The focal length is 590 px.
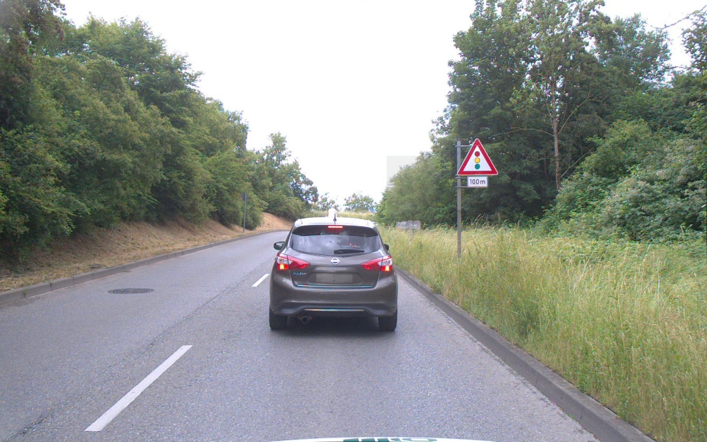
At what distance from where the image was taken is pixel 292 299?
7621 mm

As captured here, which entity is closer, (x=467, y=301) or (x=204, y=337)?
(x=204, y=337)

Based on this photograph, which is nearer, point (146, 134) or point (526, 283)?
point (526, 283)

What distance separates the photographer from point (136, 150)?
17969 mm

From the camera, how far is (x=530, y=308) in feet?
22.3

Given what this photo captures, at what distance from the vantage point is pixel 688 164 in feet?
56.5

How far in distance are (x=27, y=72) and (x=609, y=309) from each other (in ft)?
42.0

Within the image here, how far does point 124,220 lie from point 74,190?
29.3 ft

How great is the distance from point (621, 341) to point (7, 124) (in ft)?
46.6

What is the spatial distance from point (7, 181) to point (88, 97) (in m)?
5.42

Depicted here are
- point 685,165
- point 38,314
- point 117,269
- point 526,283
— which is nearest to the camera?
point 526,283

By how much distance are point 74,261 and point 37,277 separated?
3.50 m

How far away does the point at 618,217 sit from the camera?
689 inches

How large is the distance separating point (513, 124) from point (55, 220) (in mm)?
29000

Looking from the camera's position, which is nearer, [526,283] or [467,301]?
[526,283]

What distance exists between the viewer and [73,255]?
16.6 metres

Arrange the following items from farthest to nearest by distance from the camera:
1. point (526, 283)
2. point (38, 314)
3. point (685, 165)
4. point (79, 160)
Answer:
point (685, 165), point (79, 160), point (38, 314), point (526, 283)

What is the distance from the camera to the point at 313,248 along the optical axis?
784cm

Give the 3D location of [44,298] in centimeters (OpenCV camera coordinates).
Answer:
(-554, 137, 1047)

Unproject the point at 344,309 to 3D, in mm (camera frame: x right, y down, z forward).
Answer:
(-191, 1135, 7647)

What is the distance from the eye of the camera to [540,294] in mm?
6988

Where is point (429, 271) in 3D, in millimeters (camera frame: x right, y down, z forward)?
(1408, 1024, 11867)

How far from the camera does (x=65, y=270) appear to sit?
14.1 m
